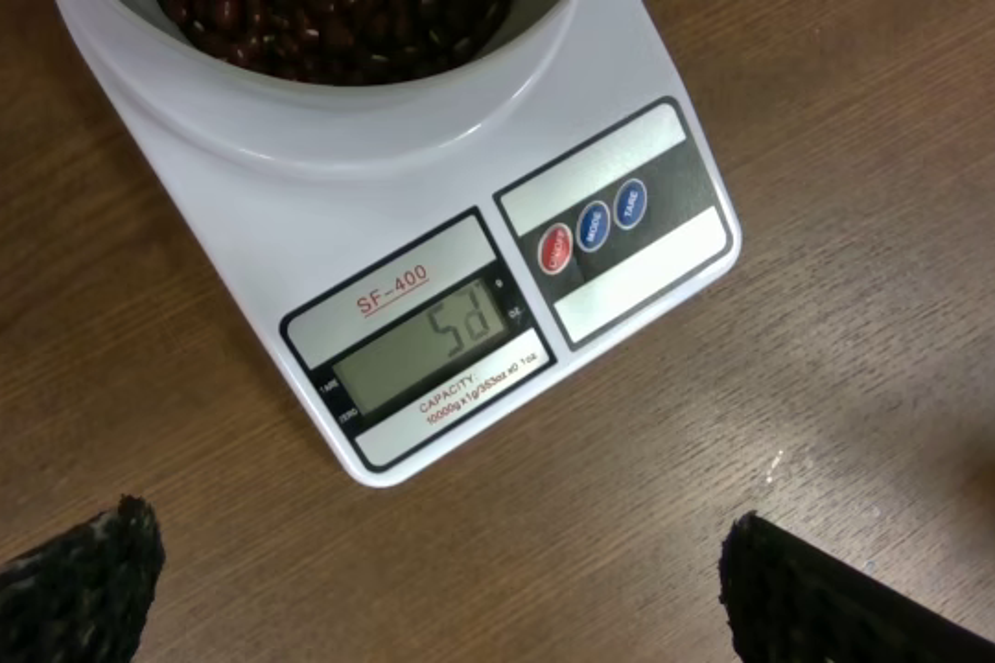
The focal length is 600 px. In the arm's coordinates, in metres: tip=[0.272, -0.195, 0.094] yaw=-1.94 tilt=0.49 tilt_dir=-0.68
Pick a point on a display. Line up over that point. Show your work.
Display: at (435, 341)
Spot straight below the gripper: (404, 446)
Gap right in the picture ~ 0.008 m
Gap up in the picture ~ 0.031 m
Picture right, in the arm's axes = (cos(yaw), sin(yaw)) = (cos(-1.94), sin(-1.94)) = (-0.361, -0.933)
Picture up, in the arm's axes = (-sin(yaw), cos(yaw)) = (0.933, -0.361)
Move = gap right * picture right + gap up * picture up = 0.008 * (-0.361, -0.933) + 0.031 * (0.933, -0.361) = (0.026, -0.019) m
New position = tip + move = (0.272, -0.195) + (0.026, -0.019) = (0.298, -0.214) m
Length of the move = sqrt(0.026**2 + (-0.019)**2) = 0.032 m
Lined up before moving (within 0.02 m)? 0.032 >= 0.02, so no
